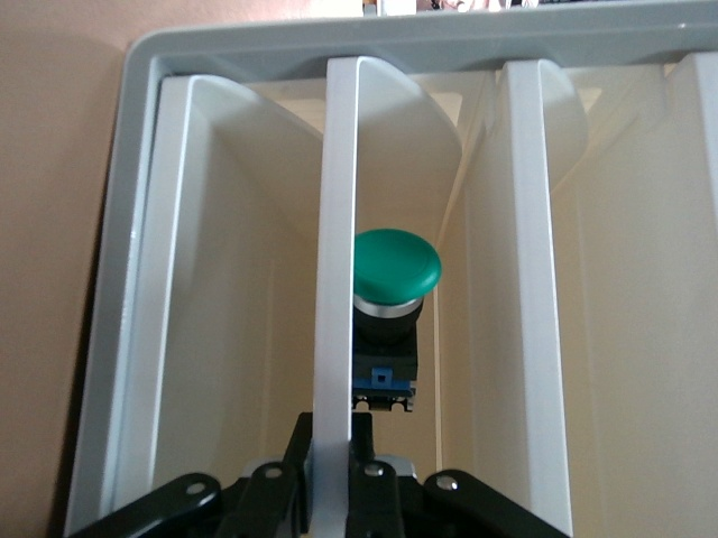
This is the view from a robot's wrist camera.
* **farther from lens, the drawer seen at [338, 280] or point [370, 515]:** the drawer seen at [338, 280]
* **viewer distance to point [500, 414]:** 16 cm
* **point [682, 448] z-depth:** 17 cm
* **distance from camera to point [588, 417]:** 23 cm
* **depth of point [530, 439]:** 13 cm
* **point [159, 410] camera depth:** 15 cm
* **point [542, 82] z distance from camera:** 17 cm
